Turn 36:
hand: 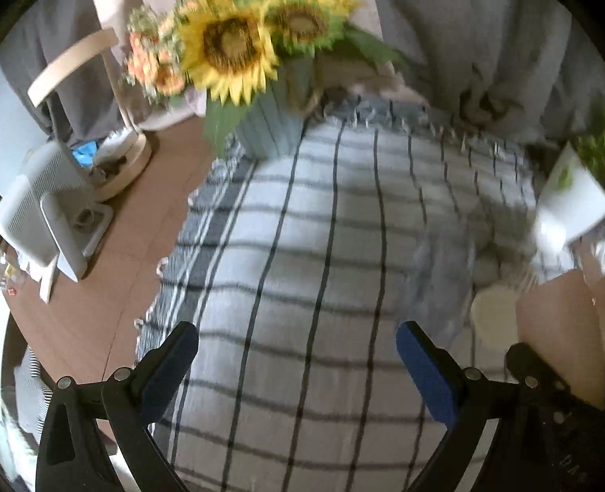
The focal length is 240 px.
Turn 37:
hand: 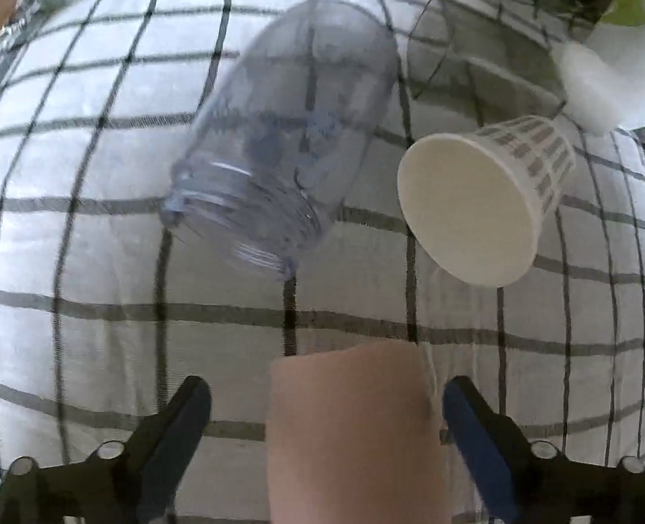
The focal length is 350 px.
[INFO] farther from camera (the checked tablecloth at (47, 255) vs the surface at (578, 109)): The surface at (578, 109)
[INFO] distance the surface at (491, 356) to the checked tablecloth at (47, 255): 25.4 cm
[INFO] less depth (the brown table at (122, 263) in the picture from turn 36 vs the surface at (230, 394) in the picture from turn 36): The surface at (230, 394) in the picture from turn 36
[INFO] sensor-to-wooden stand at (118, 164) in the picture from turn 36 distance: 33.8 cm
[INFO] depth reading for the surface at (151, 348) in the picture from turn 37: 14.2 cm
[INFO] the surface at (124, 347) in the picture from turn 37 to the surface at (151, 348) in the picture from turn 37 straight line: 1.4 cm
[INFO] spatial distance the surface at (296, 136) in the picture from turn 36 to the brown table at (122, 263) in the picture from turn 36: 31.2 cm
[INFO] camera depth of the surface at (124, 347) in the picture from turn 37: 14.1 cm
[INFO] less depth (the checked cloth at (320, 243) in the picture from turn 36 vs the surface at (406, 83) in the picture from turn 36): The checked cloth at (320, 243) in the picture from turn 36
